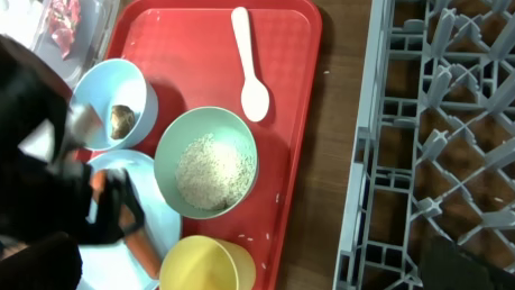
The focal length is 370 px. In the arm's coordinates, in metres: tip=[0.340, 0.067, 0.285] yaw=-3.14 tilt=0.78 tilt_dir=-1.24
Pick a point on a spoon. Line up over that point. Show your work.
Spoon: at (255, 92)
Going straight down, the gripper lands at: (337, 237)
Gap right in the image ≈ -0.083 m
Gap up in the image ≈ 0.159 m
Image right, in the arm's axes = (cos(yaw), sin(yaw)) = (cos(-3.14), sin(-3.14)) = (-1.000, -0.002)
Image up, in the arm's axes = (-sin(yaw), cos(yaw)) = (0.002, -1.000)
Move = gap right × image right + gap up × image up = -0.083 × (-1.000, -0.002) + 0.159 × (0.002, -1.000) = (0.083, -0.159) m
Goal = tip + move = (0.340, 0.067) + (0.083, -0.159) = (0.423, -0.092) m
Distance to move = √(0.083² + (-0.159)²) = 0.179 m
Lined up to begin with (within 0.02 m)? 0.179 ≥ 0.02, so no
